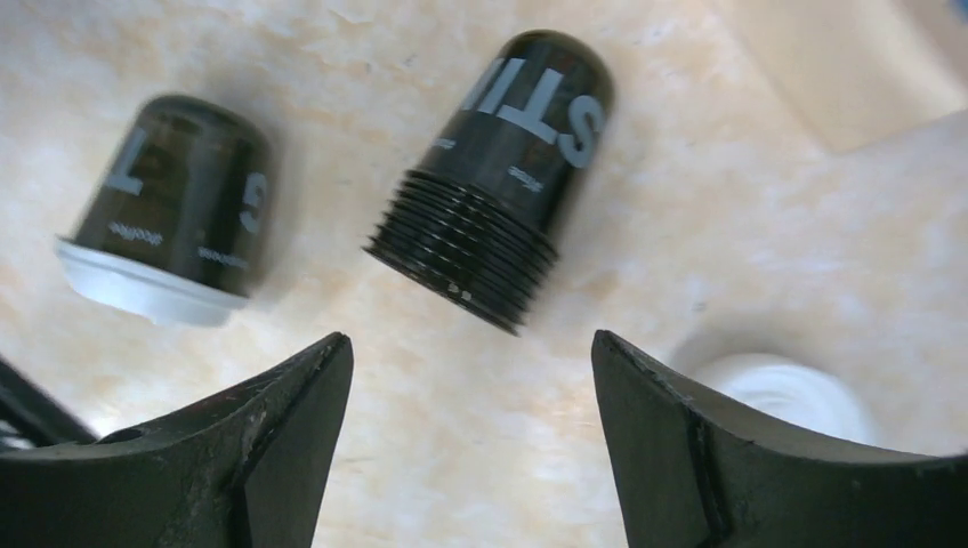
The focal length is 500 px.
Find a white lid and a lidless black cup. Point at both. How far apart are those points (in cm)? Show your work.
White lid: pixel (119, 282), depth: about 21.8 cm
Lidless black cup: pixel (475, 216), depth: about 21.0 cm
Gap across the image: about 16.2 cm
Depth gap = 21.8 - 21.0 = 0.8 cm
Total distance = sqrt(gap across the image^2 + depth gap^2) = sqrt(16.2^2 + 0.8^2) = 16.2 cm
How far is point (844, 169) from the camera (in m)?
0.277
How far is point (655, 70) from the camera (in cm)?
28.1
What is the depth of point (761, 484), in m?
0.061
